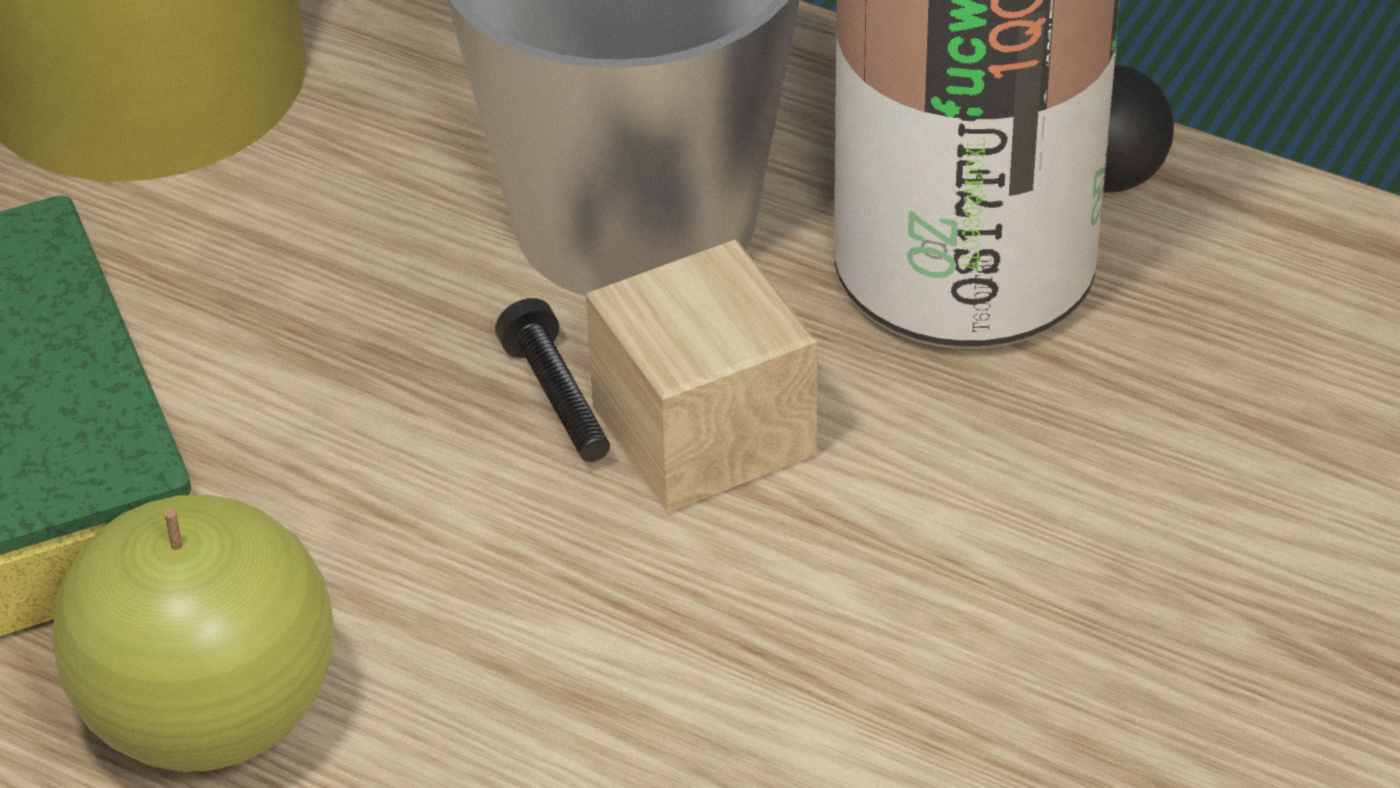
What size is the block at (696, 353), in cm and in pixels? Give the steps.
True size ~ 5.5 cm
Opposite edges: (662, 266), (746, 481)
Size in the image = sqrt((746 - 662)**2 + (481 - 266)**2) = 231 px
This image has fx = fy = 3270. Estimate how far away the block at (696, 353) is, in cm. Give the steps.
Distance = focal length * true size / size in the image = 3270 * 5.5 / 231 = 77.9 cm
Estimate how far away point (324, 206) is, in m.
0.850
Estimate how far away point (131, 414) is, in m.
0.751
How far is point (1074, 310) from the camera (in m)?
0.809
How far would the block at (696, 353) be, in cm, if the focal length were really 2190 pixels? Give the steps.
Distance = focal length * true size / size in the image = 2190 * 5.5 / 231 = 52.1 cm
